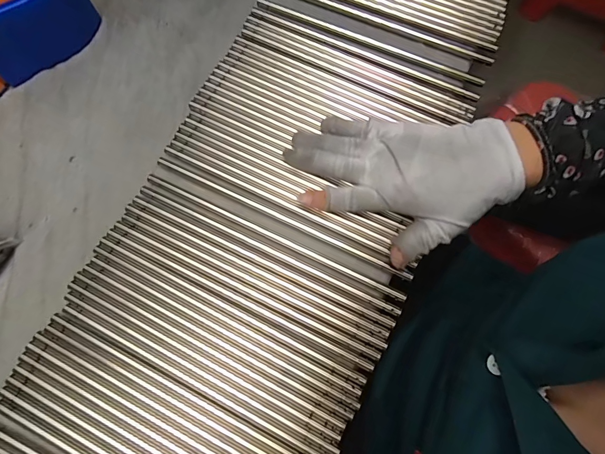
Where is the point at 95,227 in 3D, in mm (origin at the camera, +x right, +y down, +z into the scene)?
(-167, 1, 285)

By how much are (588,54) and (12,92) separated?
63.37 inches

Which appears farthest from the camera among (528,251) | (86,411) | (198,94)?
(528,251)

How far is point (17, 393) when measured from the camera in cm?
25.1

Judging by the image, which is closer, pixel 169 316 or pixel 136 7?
pixel 169 316

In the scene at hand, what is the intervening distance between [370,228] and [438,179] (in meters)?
0.064

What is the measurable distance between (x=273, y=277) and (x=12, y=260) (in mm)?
208

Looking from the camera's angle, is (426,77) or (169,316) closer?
(169,316)

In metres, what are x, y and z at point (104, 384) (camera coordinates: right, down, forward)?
(-0.142, 0.113, 0.252)

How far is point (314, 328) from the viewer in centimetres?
26.5

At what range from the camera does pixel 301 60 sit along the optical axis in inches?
12.88

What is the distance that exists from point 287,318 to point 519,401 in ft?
0.506

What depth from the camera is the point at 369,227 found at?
0.288 m

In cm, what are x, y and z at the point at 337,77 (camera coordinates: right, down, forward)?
(3.3, -13.9, 32.6)

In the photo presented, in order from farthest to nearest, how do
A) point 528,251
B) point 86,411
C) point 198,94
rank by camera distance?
1. point 528,251
2. point 198,94
3. point 86,411

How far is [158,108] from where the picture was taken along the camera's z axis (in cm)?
31.6

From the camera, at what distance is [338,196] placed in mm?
279

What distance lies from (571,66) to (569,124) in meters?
1.361

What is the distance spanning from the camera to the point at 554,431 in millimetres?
148

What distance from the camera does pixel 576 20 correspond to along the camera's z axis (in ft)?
3.806

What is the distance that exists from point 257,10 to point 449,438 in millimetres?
378

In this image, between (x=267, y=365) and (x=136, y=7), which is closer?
(x=267, y=365)

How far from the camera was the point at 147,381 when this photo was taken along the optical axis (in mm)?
253
